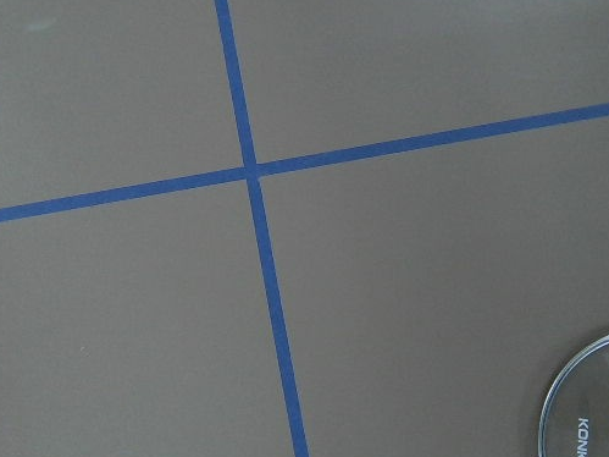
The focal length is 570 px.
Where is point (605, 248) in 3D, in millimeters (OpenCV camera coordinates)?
(236, 16, 448)

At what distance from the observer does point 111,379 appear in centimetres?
42.6

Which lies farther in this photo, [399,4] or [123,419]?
[399,4]

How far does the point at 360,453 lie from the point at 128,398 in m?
0.179

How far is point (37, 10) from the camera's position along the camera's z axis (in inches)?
17.49

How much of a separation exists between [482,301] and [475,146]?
0.400 feet

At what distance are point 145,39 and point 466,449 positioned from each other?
1.322ft

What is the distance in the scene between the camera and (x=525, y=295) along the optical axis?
0.443 meters

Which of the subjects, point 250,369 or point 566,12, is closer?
point 250,369

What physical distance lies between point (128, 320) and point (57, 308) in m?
0.054

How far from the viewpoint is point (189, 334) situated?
43.1cm

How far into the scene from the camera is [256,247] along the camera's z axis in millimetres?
438

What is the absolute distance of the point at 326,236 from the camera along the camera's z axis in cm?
44.0

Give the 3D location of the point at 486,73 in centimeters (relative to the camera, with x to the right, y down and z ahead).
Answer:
(14.6, -12.4, 45.5)

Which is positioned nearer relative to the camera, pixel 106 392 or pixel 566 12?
pixel 106 392

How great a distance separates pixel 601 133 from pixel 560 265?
0.365ft

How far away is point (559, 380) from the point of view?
0.432 m

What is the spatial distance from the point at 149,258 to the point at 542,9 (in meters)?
0.372

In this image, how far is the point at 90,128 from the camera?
0.439m

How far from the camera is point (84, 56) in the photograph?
44.3 cm

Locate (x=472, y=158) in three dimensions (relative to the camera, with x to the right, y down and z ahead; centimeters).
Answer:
(13.3, -5.6, 44.9)
